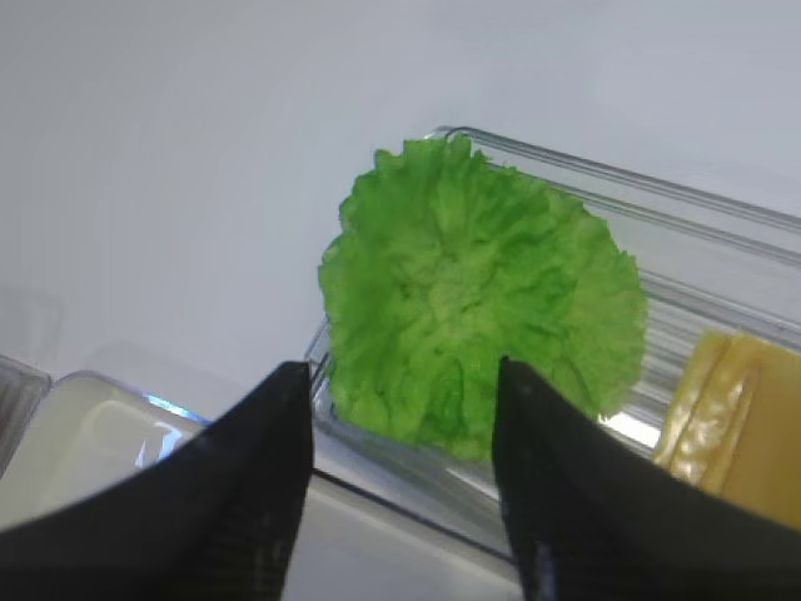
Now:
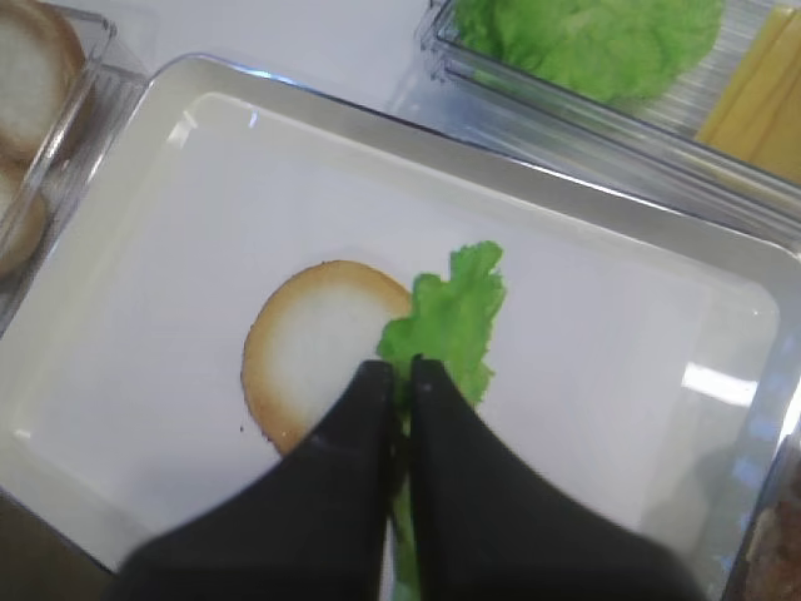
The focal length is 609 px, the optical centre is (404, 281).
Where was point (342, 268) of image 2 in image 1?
out of view
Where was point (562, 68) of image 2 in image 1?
[465, 421]
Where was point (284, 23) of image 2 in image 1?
[189, 314]
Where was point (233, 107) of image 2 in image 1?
[133, 417]
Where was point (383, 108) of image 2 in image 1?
hidden
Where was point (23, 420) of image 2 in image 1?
out of view
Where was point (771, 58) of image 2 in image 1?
[709, 405]
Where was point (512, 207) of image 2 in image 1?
[437, 557]
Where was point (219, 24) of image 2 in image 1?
[123, 315]
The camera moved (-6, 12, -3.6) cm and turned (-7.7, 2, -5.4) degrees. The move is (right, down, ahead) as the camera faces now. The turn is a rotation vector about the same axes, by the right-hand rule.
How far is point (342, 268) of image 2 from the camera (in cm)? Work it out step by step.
In image 1: out of view, so can't triangulate
Depth by eye ≈ 30.6 cm
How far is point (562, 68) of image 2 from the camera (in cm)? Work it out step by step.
In image 1: (465, 421)
Lens distortion: small
Without the rotation = (465, 421) rotated by (7.7, -2, 5.4) degrees = (433, 341)
Shift in y = 341 - 68 = 273 px
Pixels from centre = 341 - 281 = 60 px
Depth = (focal length · move down - pixels from centre · move ahead) / shift = (609 · 12 - 60 · (-3.6)) / 273 = (7308 - (-216)) / 273 = 7524 / 273 = 27.6 cm
